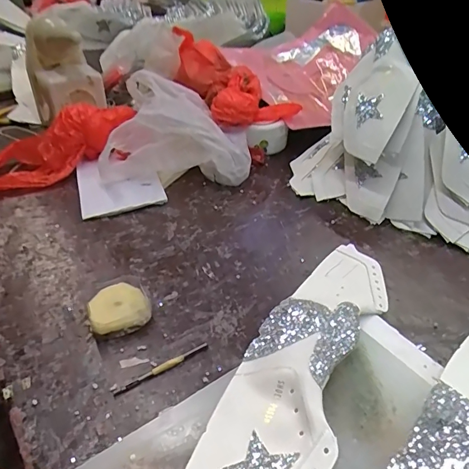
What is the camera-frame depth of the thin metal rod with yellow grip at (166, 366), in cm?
41.9
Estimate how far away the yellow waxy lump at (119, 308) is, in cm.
46.6
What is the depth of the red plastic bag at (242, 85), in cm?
80.1
